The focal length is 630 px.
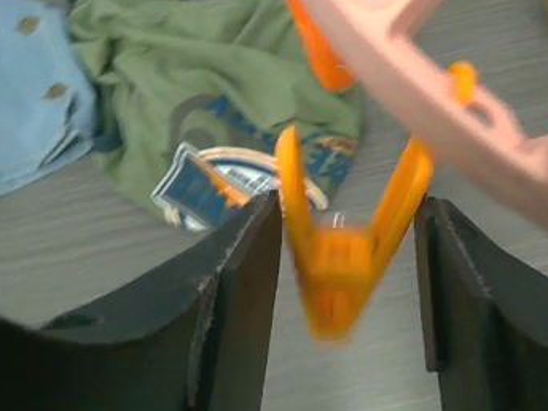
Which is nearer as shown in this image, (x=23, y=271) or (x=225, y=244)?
(x=225, y=244)

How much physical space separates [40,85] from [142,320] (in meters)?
0.633

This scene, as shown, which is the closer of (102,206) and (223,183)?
(223,183)

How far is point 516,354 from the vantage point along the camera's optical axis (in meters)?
0.062

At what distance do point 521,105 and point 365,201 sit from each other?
170 millimetres

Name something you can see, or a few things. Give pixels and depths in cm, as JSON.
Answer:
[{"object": "clip", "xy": [332, 276], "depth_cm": 14.6}]

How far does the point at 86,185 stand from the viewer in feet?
2.067

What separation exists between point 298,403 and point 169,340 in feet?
1.551

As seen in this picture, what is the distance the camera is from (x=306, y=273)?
148mm

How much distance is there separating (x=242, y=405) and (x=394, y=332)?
430mm

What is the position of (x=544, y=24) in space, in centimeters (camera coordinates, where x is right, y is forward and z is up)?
(26.2, 56.6, 17.5)

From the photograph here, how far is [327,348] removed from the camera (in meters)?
0.527

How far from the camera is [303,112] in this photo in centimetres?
51.2

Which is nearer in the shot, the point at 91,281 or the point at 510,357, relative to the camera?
the point at 510,357

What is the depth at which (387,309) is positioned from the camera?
1.718 ft

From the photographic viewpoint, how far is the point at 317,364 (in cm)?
52.5

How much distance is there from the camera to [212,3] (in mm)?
592

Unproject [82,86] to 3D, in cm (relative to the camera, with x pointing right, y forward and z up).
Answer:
(-18.8, 63.8, 11.9)
